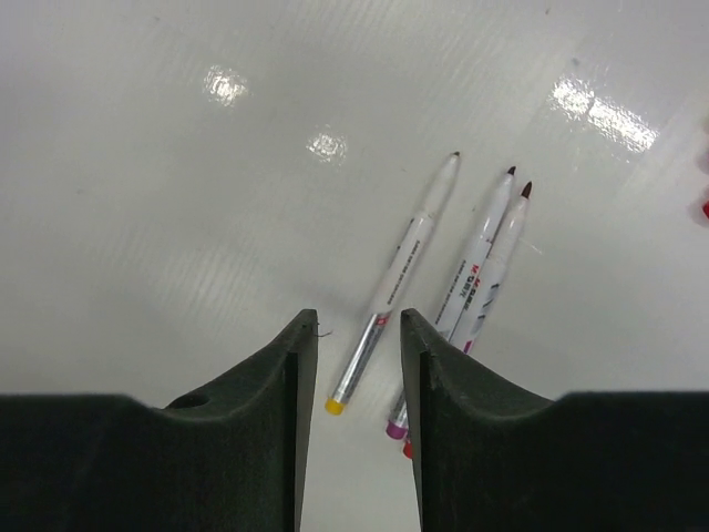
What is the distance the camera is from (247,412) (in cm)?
6.5

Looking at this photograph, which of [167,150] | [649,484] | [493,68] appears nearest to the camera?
[649,484]

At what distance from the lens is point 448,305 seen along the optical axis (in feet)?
0.63

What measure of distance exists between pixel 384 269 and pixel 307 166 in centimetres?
5.8

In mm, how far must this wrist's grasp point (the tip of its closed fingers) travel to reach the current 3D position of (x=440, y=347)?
49

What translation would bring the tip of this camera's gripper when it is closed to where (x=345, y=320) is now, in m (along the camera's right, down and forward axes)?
(-0.007, 0.007, 0.054)

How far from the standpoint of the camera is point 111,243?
21.0 cm

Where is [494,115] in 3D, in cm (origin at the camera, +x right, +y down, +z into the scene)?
(5.6, -6.6, 18.2)

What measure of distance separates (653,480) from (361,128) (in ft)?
0.58

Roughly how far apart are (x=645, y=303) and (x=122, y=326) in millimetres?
246

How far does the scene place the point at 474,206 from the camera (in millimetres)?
189

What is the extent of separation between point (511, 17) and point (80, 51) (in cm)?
19.1

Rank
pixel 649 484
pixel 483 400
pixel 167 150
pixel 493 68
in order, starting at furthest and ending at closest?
pixel 167 150 → pixel 493 68 → pixel 483 400 → pixel 649 484

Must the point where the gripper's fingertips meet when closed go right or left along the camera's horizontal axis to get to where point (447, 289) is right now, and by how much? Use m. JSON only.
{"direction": "right", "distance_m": 0.039}

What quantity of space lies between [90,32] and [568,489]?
246 millimetres

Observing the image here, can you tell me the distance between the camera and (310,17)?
0.601ft

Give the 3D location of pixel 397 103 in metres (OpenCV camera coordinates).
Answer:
(0.015, -0.072, 0.185)

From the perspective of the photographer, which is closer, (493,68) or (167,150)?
(493,68)

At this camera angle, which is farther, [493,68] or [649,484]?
[493,68]

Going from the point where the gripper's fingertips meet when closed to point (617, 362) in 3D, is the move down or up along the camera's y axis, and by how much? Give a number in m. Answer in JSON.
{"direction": "down", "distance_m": 0.025}

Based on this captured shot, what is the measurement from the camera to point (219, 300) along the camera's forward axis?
208mm

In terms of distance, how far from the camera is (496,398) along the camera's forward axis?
0.07 meters

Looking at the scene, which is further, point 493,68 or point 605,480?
point 493,68

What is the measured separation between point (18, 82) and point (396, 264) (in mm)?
196

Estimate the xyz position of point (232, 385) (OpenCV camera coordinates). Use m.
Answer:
(-0.025, 0.022, 0.084)

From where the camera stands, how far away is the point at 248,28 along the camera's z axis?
18.7 centimetres

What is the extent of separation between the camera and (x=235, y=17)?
186mm
